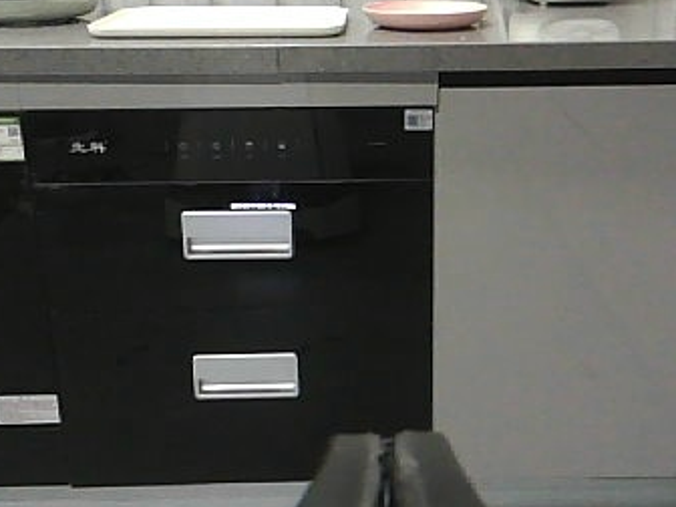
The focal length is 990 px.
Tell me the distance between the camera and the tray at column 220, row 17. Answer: 1.6m
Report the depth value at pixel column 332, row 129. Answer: 1.4m
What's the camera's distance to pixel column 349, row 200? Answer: 1.5m
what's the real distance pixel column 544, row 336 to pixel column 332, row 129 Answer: 0.5m
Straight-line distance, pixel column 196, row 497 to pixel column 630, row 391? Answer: 0.7m
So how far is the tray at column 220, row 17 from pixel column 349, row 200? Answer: 0.4m
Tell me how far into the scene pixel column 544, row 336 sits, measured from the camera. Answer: 1.5m
